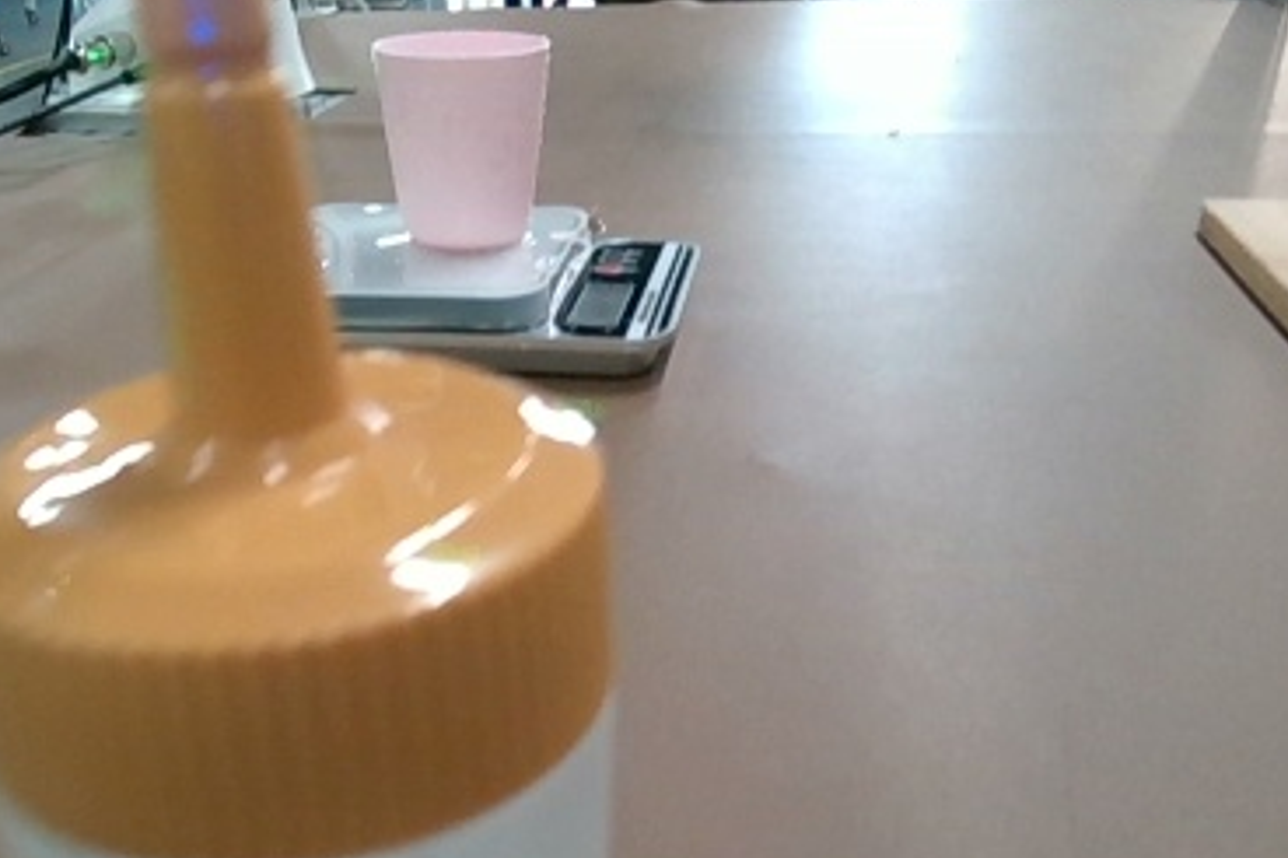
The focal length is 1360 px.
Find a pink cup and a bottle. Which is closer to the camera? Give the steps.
Pink cup: pixel (463, 92), depth ≈ 54.9 cm
Bottle: pixel (267, 646), depth ≈ 8.4 cm
Compare the depths: 8.4 < 54.9
Answer: bottle
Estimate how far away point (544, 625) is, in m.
0.095
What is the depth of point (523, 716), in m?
0.095
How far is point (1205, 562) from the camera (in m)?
0.405
